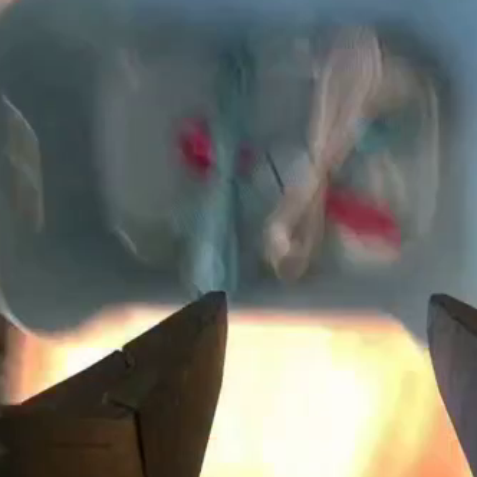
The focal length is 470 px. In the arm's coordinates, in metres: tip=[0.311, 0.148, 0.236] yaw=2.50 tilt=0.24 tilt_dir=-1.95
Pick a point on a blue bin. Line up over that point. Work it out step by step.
Blue bin: at (66, 273)
Going straight down, the gripper lands at: (325, 233)
Offset right in the image: about -0.147 m
Offset up in the image: about -0.016 m
Image right, in the arm's axes = (cos(yaw), sin(yaw)) = (cos(2.50), sin(2.50)) = (-0.801, 0.598)
Image up, in the arm's axes = (-sin(yaw), cos(yaw)) = (-0.598, -0.801)
Move = offset right * image right + offset up * image up = -0.147 * (-0.801, 0.598) + (-0.016) * (-0.598, -0.801) = (0.127, -0.075) m
New position = tip + move = (0.311, 0.148) + (0.127, -0.075) = (0.438, 0.073) m
Length of the move = sqrt(0.127^2 + (-0.075)^2) = 0.147 m
Already lined up (within 0.02 m)? 0.147 >= 0.02, so no
